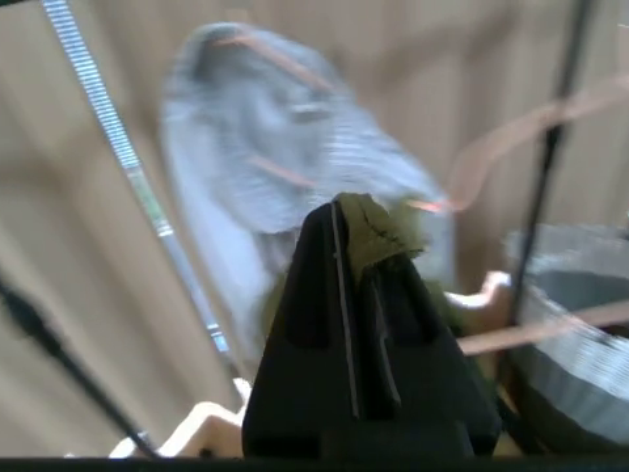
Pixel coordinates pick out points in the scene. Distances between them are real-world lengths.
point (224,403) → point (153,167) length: 818 millimetres
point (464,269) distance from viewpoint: 1188 millimetres
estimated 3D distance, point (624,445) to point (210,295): 919 millimetres
